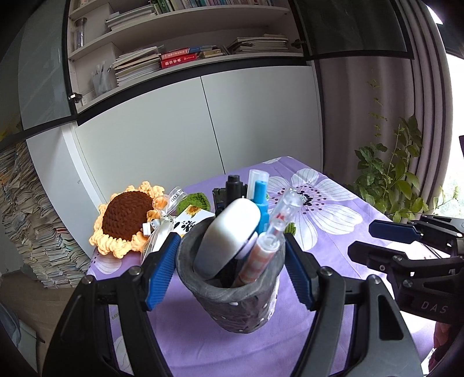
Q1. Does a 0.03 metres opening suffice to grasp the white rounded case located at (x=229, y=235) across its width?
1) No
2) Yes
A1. 2)

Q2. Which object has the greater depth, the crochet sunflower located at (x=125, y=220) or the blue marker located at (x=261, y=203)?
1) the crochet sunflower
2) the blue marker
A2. 1)

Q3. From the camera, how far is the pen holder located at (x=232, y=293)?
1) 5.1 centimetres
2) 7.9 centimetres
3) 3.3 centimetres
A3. 2)

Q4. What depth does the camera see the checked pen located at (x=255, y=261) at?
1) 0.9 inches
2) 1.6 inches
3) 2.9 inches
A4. 3)

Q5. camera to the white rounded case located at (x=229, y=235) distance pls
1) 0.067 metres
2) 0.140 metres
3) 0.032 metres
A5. 1)

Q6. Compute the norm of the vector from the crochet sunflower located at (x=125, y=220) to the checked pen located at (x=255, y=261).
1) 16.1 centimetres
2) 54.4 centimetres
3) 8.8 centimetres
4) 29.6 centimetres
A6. 4)

